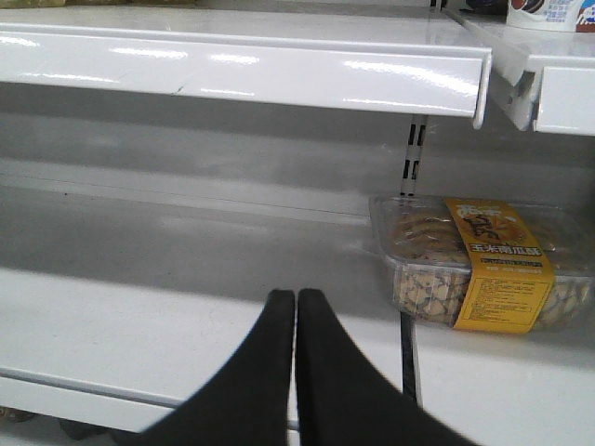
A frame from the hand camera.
Measured left/right from the fingertips, the yellow label at (511, 283) sits 19.9 cm to the right.
The approach-axis offset between the TCP and the yellow label at (511, 283) is 26.5 cm.
